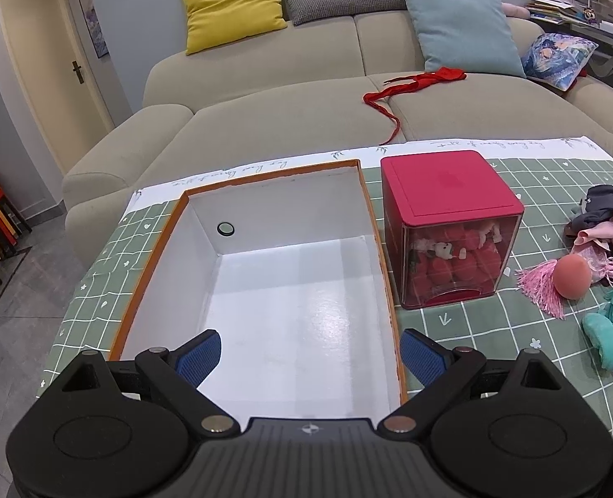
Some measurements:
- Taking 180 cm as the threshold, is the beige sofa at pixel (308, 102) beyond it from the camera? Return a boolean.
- false
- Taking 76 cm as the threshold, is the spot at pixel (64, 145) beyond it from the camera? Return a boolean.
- true
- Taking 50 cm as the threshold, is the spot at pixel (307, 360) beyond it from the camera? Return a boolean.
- false
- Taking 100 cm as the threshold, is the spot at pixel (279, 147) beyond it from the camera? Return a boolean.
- false
